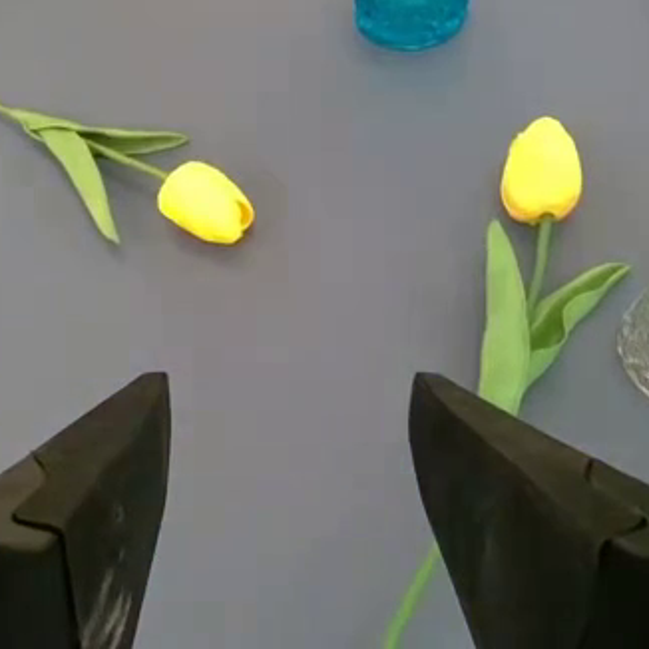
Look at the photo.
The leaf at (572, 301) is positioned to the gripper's right.
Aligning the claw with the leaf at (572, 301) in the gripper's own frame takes 12.9 centimetres to the right and 4.2 centimetres down.
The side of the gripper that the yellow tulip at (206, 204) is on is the left.
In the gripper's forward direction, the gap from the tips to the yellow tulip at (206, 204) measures 20.4 centimetres.
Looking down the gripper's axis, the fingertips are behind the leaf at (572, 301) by 15.4 centimetres.
